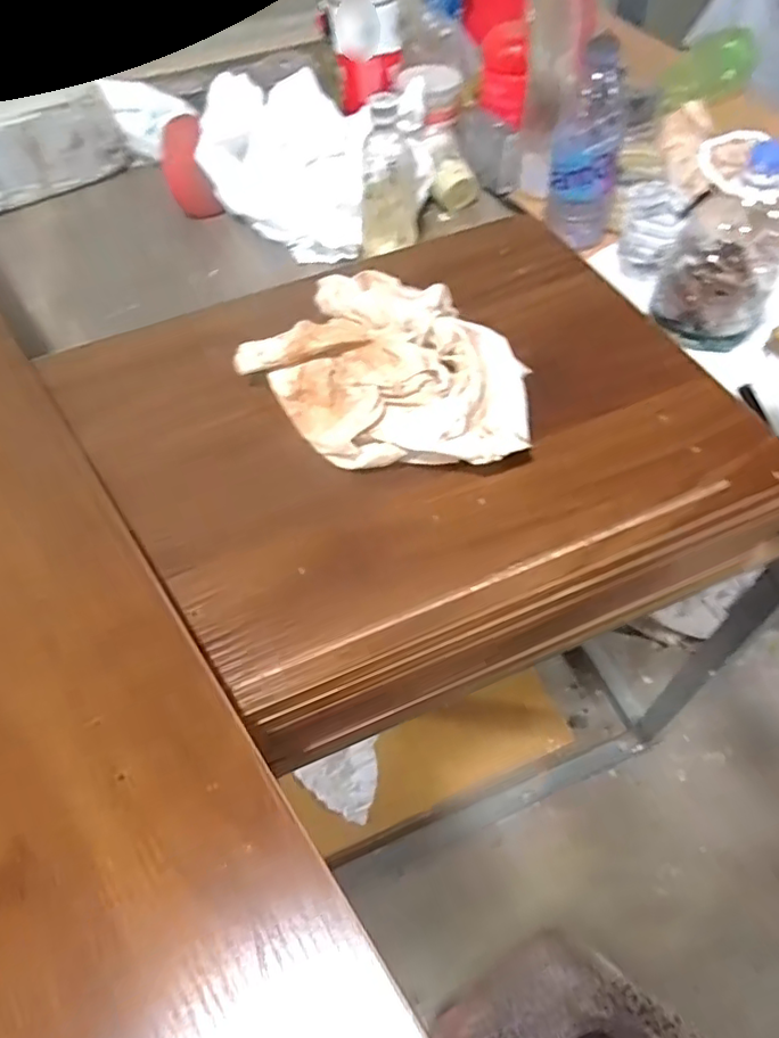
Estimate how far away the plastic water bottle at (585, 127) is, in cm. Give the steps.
Endpoints: (606, 31), (573, 249)
Physical size ~ 22.6 cm
Size in pixels = sqrt((606 - 573)**2 + (249 - 31)**2) = 220 px
Focal length ~ 640 px
Distance = focal length * physical size / size in pixels = 640 * 22.6 / 220 = 65.7 cm
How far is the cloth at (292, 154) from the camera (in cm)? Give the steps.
Endpoints: (304, 67), (305, 264)
Physical size ~ 23.4 cm
Size in pixels = sqrt((305 - 304)**2 + (264 - 67)**2) = 197 px
Distance = focal length * physical size / size in pixels = 640 * 23.4 / 197 = 76.0 cm
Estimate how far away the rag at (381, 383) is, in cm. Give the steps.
Endpoints: (235, 370), (530, 371)
Physical size ~ 20.8 cm
Size in pixels = sqrt((530 - 235)**2 + (371 - 370)**2) = 295 px
Distance = focal length * physical size / size in pixels = 640 * 20.8 / 295 = 45.1 cm
